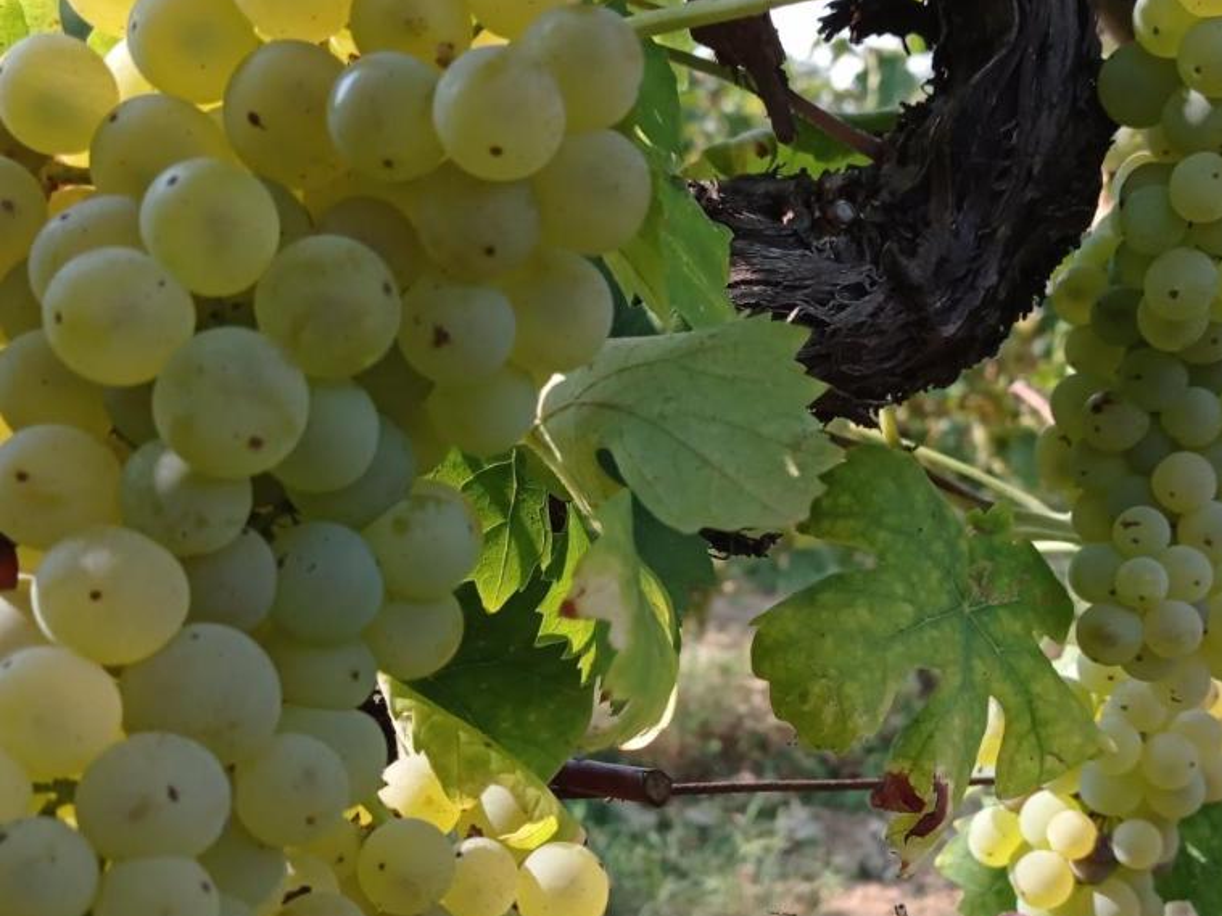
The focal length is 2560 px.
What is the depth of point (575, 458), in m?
0.489
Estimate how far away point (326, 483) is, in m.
0.423
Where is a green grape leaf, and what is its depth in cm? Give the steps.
Pixel: (926, 627)
Edges: (810, 512), (1063, 771)
Span in the image = √((1063 - 810)² + (771 - 512)²) = 362 px
Actual span ≈ 8.4 cm
Distance = focal length · actual span / span in the image = 2560 · 8.4 / 362 = 59.4 cm
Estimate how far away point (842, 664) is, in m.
0.575
